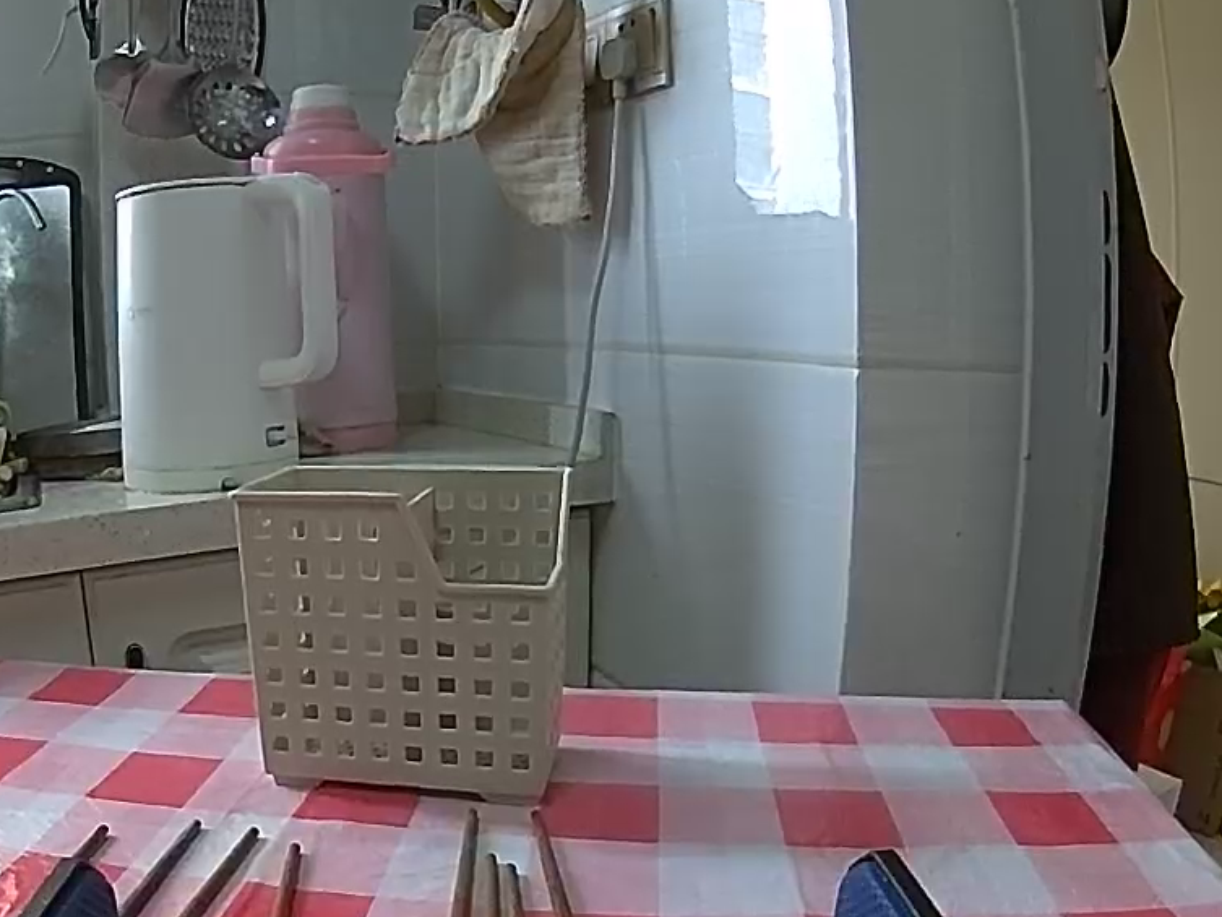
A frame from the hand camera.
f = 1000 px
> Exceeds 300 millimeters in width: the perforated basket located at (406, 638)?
No
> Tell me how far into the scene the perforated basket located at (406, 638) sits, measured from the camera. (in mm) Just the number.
451
